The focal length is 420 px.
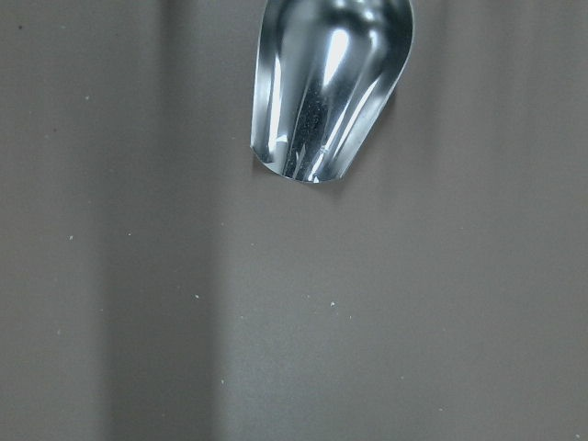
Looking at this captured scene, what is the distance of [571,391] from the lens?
0.334m

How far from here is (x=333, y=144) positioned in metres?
0.291

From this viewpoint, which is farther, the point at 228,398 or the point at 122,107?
the point at 228,398

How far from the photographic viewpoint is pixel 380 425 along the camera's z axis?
33.4cm

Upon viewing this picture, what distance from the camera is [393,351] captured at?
0.329 metres

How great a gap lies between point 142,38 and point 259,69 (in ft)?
0.309

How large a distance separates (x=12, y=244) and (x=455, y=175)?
1.099 feet

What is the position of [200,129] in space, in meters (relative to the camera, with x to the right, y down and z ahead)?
(-0.069, -0.066, 0.312)

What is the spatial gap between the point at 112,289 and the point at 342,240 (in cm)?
17.8

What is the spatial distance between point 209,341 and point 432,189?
0.670 feet

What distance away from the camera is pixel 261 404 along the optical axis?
1.085 feet

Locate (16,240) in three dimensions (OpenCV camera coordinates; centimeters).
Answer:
(-20.8, 1.6, 31.6)

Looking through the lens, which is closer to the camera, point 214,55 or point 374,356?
point 214,55

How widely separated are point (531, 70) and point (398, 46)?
0.114 m

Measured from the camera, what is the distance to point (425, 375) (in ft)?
1.085

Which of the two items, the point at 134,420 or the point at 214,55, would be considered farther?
the point at 134,420

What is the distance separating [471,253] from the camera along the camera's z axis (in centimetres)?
32.3

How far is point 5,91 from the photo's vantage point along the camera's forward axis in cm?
30.7

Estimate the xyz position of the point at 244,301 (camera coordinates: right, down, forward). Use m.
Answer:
(-0.038, 0.063, 0.324)

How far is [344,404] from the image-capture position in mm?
332

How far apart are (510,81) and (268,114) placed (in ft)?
0.592
